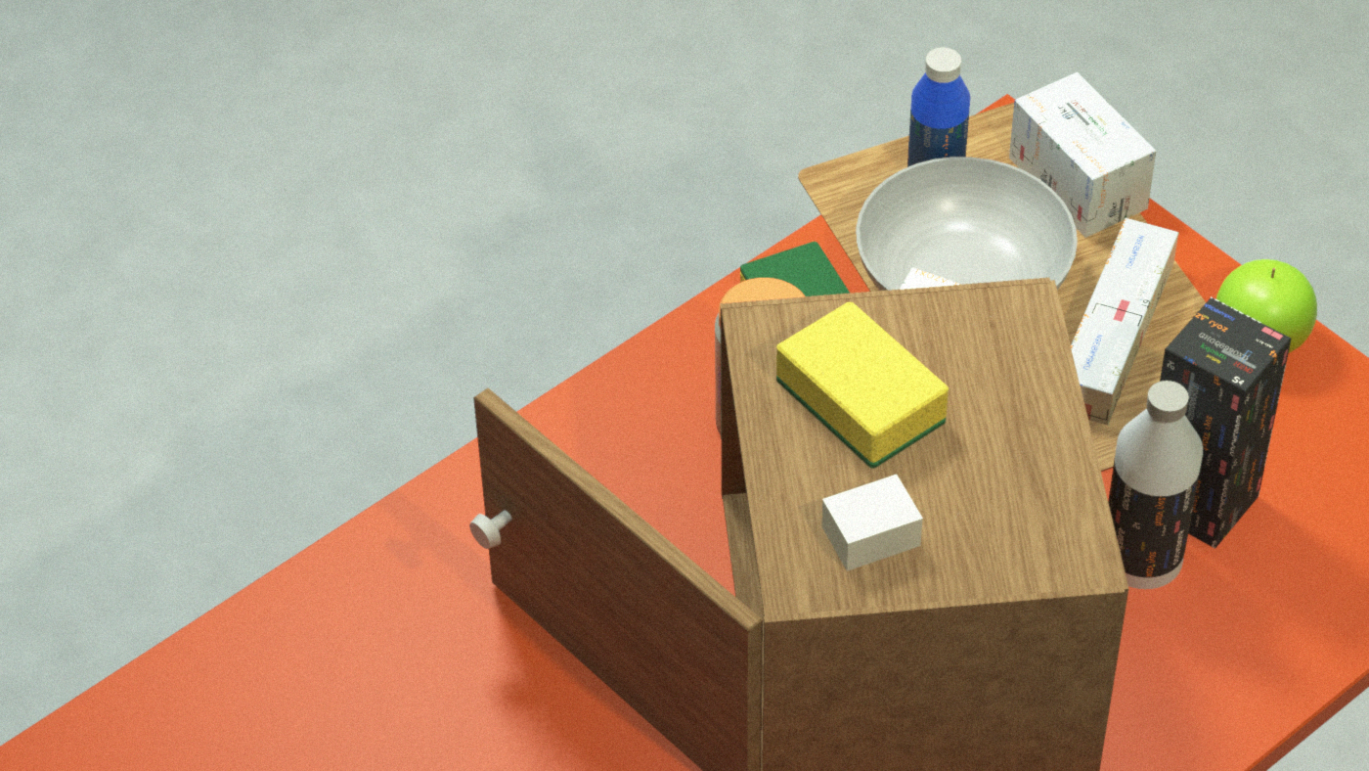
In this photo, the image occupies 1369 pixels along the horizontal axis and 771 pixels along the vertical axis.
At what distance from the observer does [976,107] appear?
410.6 cm

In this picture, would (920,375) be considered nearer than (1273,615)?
Yes

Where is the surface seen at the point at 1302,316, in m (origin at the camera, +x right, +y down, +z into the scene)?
(0.509, -0.057, 2.503)

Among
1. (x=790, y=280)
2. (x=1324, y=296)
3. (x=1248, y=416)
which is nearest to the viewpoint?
(x=1248, y=416)

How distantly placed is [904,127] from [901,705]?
1986 millimetres

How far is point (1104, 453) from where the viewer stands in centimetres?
248.6

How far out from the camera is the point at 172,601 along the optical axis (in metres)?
3.577

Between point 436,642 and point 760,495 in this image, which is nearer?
point 760,495

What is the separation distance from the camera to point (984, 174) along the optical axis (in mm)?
2638

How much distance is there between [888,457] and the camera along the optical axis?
2186mm

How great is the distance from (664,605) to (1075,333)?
564mm

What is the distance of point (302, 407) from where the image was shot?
377.1 cm

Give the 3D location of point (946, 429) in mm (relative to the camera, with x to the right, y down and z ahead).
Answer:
(190, 32, 2207)

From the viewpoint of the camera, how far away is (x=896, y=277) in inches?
102.53

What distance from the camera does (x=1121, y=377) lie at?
8.192ft

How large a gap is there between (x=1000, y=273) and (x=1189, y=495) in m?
0.360

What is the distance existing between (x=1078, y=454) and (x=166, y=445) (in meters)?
1.796
